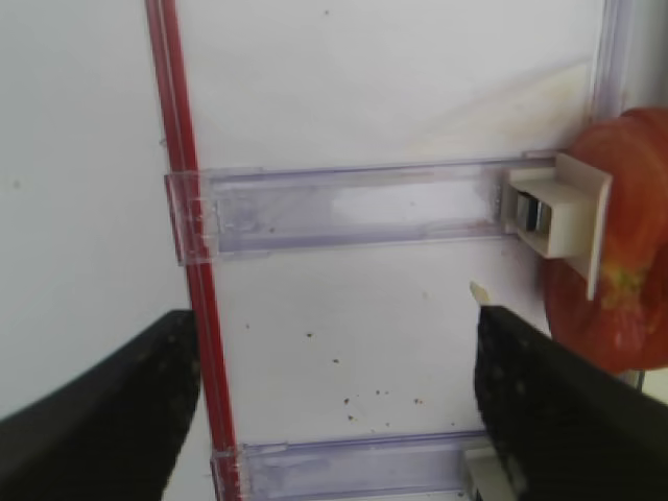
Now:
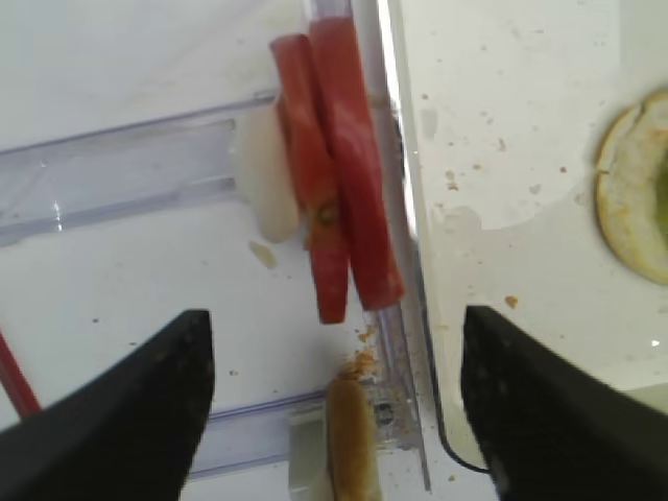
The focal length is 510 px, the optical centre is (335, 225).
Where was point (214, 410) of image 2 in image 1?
[386, 434]
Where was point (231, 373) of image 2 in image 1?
[416, 400]
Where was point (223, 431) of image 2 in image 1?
[390, 455]
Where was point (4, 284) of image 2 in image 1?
[237, 292]
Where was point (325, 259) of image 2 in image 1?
[623, 321]
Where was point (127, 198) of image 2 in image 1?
[376, 229]
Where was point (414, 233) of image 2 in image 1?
hidden
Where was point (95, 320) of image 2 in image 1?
[309, 336]
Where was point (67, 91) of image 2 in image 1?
[355, 127]
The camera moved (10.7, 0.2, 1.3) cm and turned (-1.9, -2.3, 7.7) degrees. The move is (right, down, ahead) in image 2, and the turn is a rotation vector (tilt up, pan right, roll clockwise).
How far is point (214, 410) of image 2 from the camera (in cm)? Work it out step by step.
Match in image 1: (386, 434)
Lens distortion: small
With the camera's turn undone = (386, 434) rotated by (1.9, 2.3, -7.7) degrees = (432, 406)
Parallax in x = 432 − 214 = 218 px
Pixels from centre = 432 − 335 = 97 px
Depth = (focal length × move right − pixels from centre × move ahead) / parallax = (510 × 10.7 − 97 × 1.3) / 218 = (5457 − 126.1) / 218 = 5330.9 / 218 = 24.5 cm
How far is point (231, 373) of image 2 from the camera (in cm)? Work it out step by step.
Match in image 1: (416, 400)
Lens distortion: small
With the camera's turn undone = (416, 400) rotated by (1.9, 2.3, -7.7) degrees = (458, 369)
Parallax in x = 458 − 231 = 227 px
Pixels from centre = 458 − 335 = 123 px
Depth = (focal length × move right − pixels from centre × move ahead) / parallax = (510 × 10.7 − 123 × 1.3) / 227 = (5457 − 159.9) / 227 = 5297.1 / 227 = 23.3 cm
